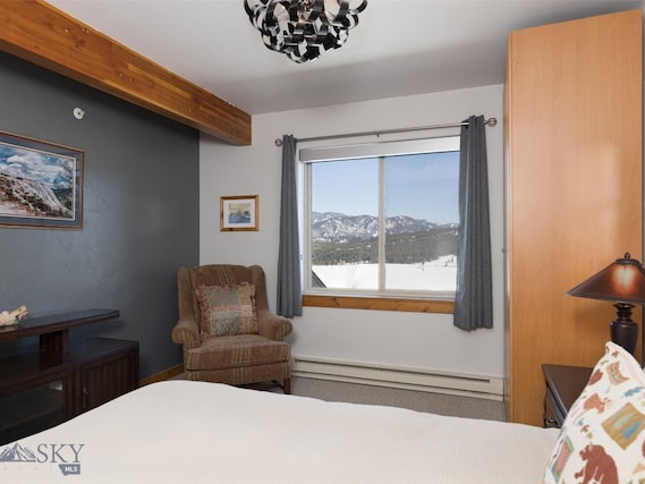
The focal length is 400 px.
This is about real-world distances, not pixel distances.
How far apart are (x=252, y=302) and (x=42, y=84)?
2189mm

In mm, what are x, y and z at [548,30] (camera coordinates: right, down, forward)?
(1185, -1116, 2137)

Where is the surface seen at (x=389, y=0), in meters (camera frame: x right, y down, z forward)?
(0.35, -1.27, 2.10)

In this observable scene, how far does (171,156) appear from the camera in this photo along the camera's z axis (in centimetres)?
379

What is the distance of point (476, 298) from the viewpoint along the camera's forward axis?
3.18 m

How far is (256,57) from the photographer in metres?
2.71

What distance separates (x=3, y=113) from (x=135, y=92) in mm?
765

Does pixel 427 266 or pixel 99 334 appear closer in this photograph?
pixel 99 334

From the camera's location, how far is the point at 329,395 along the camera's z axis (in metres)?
3.26

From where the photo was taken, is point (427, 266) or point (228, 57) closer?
point (228, 57)

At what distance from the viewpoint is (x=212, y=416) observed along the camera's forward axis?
1.30m

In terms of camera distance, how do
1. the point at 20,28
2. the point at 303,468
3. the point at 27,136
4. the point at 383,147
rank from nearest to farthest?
1. the point at 303,468
2. the point at 20,28
3. the point at 27,136
4. the point at 383,147

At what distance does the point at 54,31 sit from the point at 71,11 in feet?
0.49

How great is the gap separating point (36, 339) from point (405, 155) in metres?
3.14

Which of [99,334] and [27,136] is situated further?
[99,334]

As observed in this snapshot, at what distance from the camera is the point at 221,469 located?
0.99m

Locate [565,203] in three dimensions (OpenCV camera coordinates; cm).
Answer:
(125, -20, 210)

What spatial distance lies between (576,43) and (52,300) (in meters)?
3.50

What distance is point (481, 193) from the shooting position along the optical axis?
10.4 feet

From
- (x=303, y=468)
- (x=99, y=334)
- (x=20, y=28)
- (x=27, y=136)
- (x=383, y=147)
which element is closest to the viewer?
(x=303, y=468)

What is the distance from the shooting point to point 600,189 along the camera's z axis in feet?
6.73

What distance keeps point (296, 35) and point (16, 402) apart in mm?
2266

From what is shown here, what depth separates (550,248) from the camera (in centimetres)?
213
